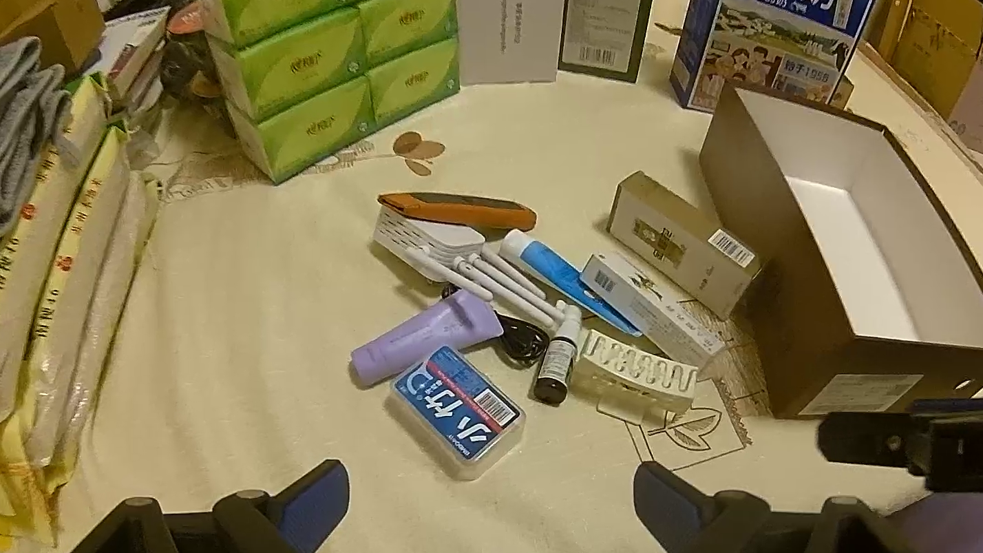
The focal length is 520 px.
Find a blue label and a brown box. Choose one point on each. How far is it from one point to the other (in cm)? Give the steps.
Blue label: at (446, 391), depth ≈ 34.3 cm
Brown box: at (871, 307), depth ≈ 44.6 cm
Offset in the image plane ≈ 44.8 cm
Depth offset = 44.6 - 34.3 = 10.3 cm
Straight-line distance = √(offset in the image plane² + depth offset²) = √(44.8² + 10.3²) = 46.0 cm
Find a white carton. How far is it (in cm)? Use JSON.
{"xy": [637, 295], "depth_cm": 39.0}
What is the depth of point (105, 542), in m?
0.068
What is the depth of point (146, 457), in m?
0.335
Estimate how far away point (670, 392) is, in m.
0.336
